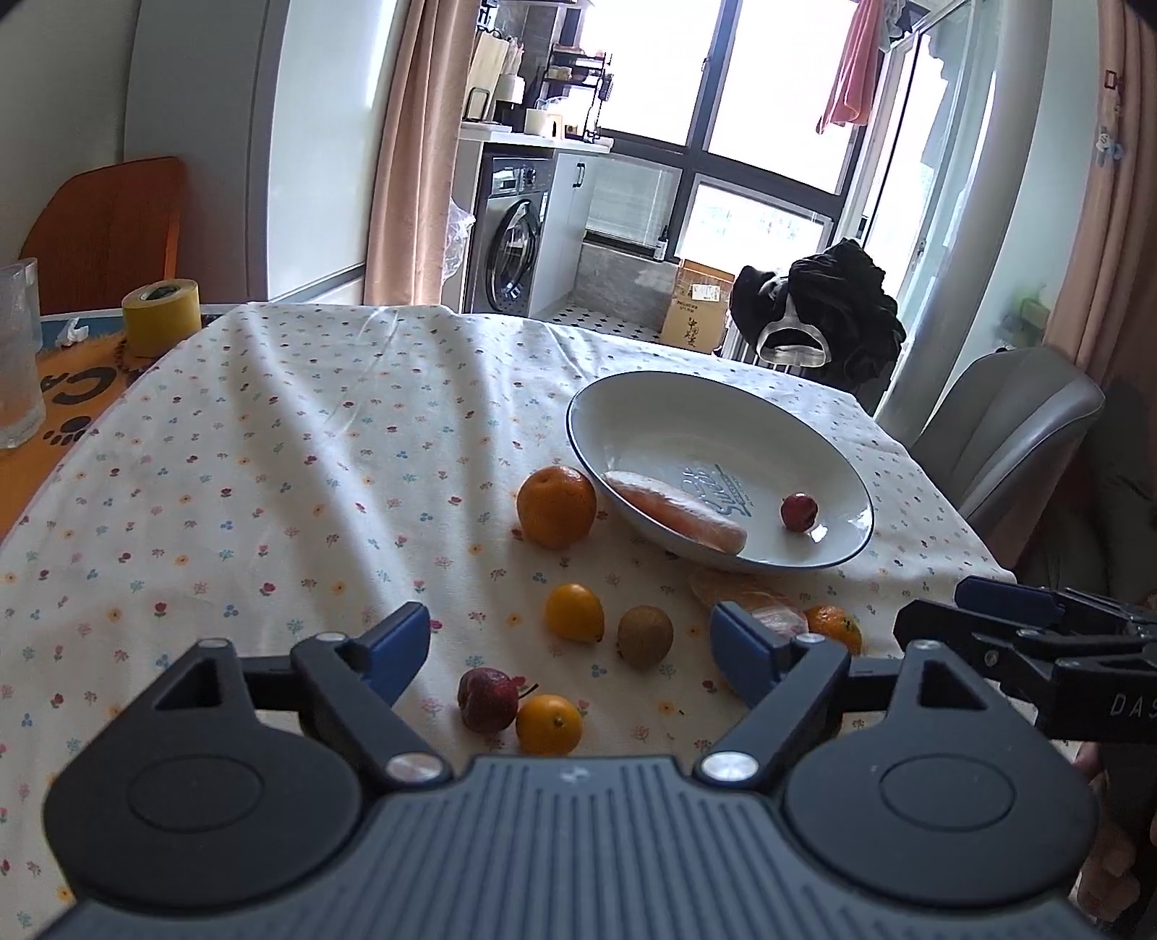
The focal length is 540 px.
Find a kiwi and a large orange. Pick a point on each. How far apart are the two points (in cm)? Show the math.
Kiwi: at (644, 636), depth ≈ 22.6 cm
Large orange: at (557, 507), depth ≈ 26.7 cm
Difference in the image plane ≈ 6.7 cm
Depth difference = 26.7 - 22.6 = 4.1 cm
Distance = sqrt(difference in the image plane^2 + depth difference^2) = sqrt(6.7^2 + 4.1^2) = 7.9 cm
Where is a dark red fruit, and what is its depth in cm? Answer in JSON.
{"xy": [487, 697], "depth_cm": 18.3}
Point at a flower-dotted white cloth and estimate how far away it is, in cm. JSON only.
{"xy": [291, 434], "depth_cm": 29.4}
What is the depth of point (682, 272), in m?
2.36
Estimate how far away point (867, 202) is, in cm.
193.0
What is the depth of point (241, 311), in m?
0.44
